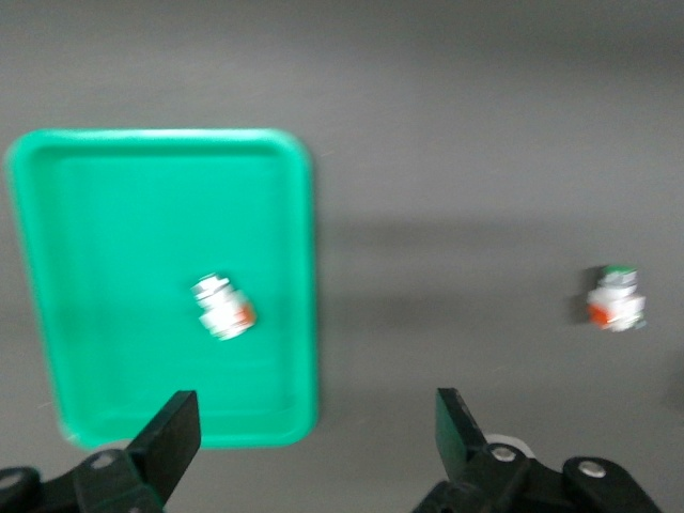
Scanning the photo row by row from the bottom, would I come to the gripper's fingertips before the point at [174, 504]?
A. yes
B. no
B.
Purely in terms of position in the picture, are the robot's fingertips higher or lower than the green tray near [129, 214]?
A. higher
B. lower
B.
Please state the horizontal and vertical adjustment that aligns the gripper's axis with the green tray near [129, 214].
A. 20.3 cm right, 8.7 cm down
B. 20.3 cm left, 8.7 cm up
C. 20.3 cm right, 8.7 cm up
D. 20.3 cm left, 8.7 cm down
B.
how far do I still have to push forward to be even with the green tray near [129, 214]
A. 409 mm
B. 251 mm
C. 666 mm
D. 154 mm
B.
